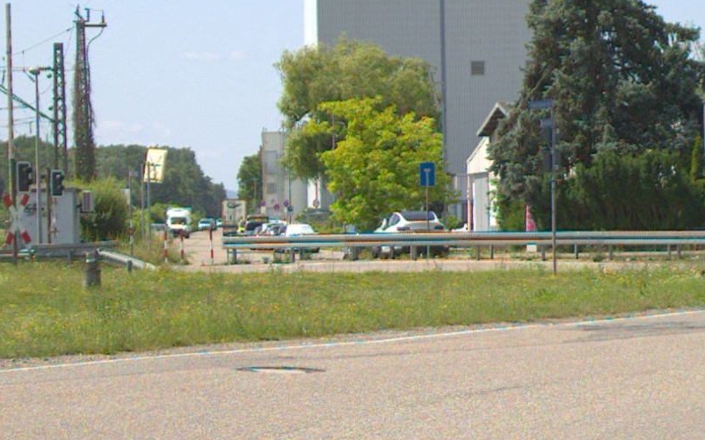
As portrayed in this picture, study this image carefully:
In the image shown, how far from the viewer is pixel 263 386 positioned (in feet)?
74.6

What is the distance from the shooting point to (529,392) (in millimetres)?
22251

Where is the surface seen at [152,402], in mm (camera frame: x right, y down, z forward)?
(-1384, 1260, 20918)

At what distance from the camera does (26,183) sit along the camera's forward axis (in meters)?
73.2

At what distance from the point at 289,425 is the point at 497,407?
6.88 ft

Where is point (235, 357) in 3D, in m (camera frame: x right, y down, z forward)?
(-1.01, 1.19, 26.01)

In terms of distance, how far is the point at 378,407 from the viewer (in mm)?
20849

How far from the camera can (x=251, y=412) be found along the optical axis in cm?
2025

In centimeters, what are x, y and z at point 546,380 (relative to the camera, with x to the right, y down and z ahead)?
(152, 126, 2364)

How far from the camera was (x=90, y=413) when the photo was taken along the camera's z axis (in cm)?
2005

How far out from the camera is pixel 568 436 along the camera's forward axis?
60.6 feet

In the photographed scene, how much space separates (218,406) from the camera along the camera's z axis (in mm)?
20843

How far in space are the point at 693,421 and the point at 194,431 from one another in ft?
11.3

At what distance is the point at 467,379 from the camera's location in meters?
23.6
